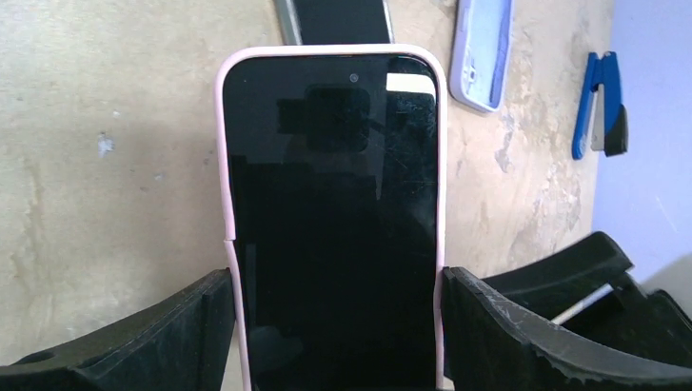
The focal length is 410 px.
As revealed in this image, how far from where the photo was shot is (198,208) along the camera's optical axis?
0.604 feet

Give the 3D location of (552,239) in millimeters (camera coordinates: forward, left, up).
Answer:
(516, -268, -57)

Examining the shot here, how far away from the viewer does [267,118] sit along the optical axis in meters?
0.13

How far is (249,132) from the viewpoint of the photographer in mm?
135

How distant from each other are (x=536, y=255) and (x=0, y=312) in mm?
486

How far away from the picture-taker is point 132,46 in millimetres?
161

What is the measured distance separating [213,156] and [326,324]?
0.09 m

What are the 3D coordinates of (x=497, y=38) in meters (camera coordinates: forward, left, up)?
(0.357, -0.133, 0.138)

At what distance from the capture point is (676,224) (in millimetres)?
591

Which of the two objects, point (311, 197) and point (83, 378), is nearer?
point (83, 378)

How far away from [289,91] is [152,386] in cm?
8.9

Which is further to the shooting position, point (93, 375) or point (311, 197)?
point (311, 197)

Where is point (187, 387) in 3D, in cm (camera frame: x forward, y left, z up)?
(10.2, 3.9, -4.8)

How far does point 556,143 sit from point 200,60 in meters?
0.45

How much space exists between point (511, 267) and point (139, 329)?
412 millimetres

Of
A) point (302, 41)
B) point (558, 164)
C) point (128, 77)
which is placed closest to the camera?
point (128, 77)

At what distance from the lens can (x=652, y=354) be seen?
0.14 m

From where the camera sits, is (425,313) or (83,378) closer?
(83,378)

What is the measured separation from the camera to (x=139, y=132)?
0.17 meters

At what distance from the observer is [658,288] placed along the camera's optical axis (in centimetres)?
16.4

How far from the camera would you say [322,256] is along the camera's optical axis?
5.52 inches

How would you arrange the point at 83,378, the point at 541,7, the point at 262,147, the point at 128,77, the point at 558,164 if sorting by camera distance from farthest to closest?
the point at 558,164 > the point at 541,7 > the point at 128,77 > the point at 262,147 > the point at 83,378
